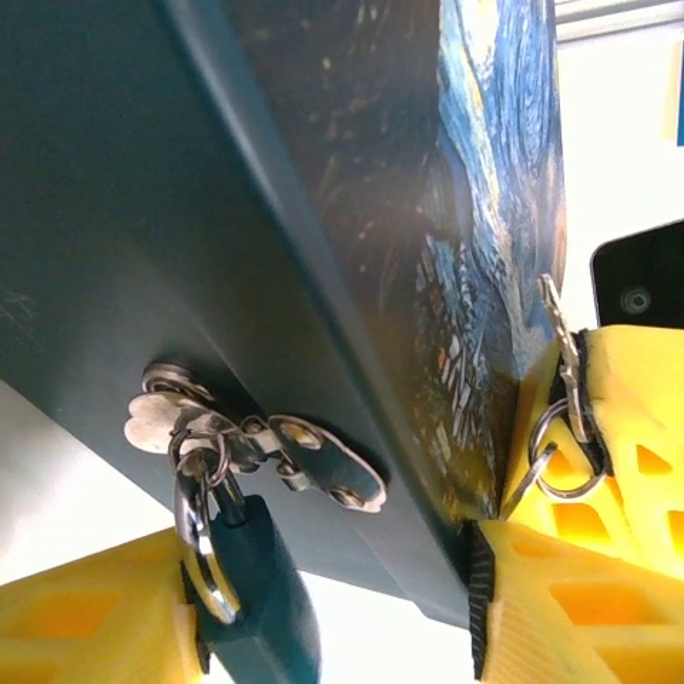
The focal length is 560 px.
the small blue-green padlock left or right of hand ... left
